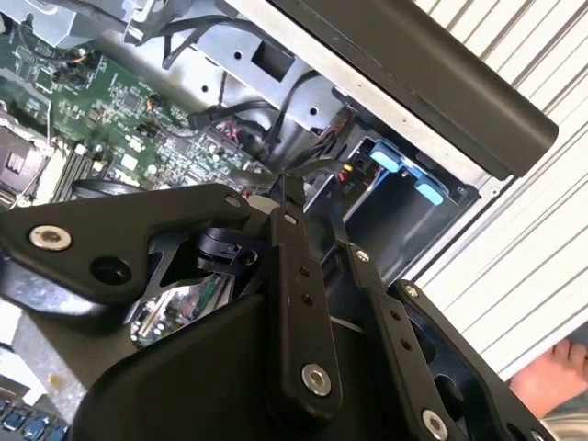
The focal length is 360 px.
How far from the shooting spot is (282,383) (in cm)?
6.1

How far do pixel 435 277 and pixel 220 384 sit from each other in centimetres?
37.9

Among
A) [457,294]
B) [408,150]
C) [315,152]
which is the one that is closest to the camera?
[408,150]

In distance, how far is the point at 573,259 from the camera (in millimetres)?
378

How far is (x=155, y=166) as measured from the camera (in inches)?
13.60

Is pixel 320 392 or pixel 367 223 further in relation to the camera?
pixel 367 223

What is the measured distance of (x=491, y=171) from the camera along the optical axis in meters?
0.182

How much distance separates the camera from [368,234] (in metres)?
0.296

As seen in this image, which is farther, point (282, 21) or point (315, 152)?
point (315, 152)

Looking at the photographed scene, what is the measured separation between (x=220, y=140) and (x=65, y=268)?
28.4 centimetres

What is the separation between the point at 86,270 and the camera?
64 mm

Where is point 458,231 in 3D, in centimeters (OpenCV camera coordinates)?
(9.2, 0.6, 20.0)

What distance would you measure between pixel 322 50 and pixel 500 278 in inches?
13.44

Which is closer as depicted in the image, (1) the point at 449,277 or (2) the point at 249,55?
(2) the point at 249,55

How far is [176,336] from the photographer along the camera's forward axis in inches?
2.66

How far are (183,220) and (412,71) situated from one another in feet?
0.433

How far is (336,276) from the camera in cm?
11.8

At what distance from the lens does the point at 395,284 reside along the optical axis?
116mm

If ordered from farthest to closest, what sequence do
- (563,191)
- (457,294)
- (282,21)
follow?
1. (457,294)
2. (563,191)
3. (282,21)

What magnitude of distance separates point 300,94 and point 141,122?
0.175 meters

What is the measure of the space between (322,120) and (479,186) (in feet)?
0.361

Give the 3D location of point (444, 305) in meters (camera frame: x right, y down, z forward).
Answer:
(0.172, 0.097, 0.411)

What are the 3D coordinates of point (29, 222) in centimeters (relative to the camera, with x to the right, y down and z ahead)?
(-4.8, 0.1, 6.6)
